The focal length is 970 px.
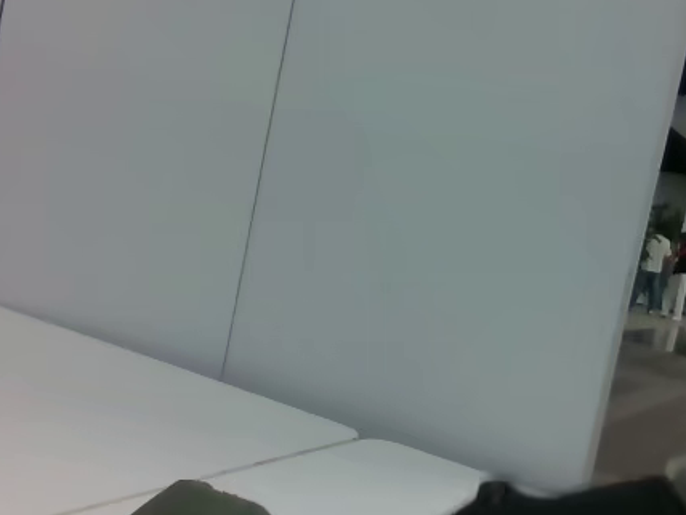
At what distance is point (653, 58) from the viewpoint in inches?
33.04

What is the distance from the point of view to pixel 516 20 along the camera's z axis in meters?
0.893

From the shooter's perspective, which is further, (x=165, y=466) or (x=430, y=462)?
(x=430, y=462)

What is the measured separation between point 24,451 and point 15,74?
625 mm

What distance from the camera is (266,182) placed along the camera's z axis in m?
1.012

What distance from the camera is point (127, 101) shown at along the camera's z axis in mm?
1094

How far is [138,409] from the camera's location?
846mm

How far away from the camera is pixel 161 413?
0.848m

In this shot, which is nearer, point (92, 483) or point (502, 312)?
point (92, 483)

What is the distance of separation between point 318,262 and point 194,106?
8.90 inches

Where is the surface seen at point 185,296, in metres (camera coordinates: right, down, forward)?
(-0.171, 0.042, 1.057)

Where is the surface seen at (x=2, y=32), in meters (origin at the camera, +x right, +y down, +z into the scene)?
(-0.407, -0.269, 1.174)

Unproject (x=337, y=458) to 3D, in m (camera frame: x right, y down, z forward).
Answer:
(-0.005, 0.167, 0.814)

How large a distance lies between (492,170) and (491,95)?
0.229 feet

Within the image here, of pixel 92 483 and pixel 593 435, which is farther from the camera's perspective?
pixel 593 435

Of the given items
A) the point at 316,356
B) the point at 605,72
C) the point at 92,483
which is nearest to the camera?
the point at 92,483

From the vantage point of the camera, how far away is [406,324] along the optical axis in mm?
938

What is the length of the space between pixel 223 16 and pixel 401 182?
276mm

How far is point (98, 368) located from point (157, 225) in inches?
7.23

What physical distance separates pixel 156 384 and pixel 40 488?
32.9 centimetres

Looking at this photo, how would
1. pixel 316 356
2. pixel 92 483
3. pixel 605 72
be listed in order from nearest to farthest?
pixel 92 483
pixel 605 72
pixel 316 356

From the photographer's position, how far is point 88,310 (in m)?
1.114

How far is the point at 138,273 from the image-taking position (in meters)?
1.085
